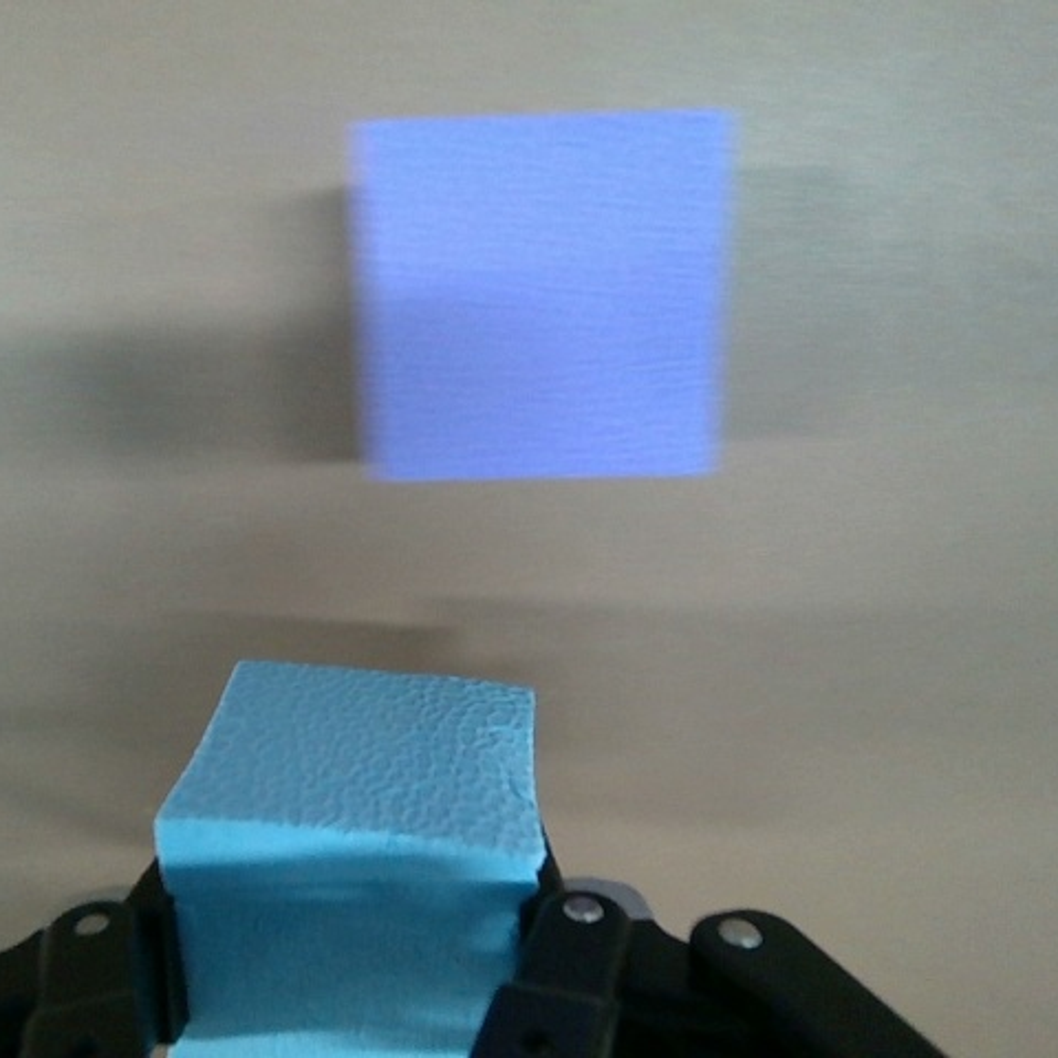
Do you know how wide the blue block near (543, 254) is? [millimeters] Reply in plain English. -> Maybe 60 mm.
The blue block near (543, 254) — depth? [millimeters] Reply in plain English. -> About 138 mm from the camera.
